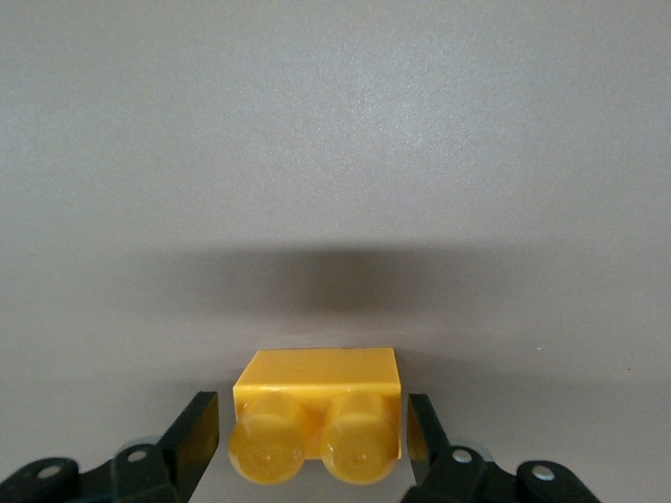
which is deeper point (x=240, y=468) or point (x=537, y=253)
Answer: Point (x=537, y=253).
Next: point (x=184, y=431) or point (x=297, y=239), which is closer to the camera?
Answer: Point (x=184, y=431).
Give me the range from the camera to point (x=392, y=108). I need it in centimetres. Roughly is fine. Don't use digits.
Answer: Seventeen centimetres.
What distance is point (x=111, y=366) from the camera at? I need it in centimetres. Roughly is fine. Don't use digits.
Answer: Nineteen centimetres.
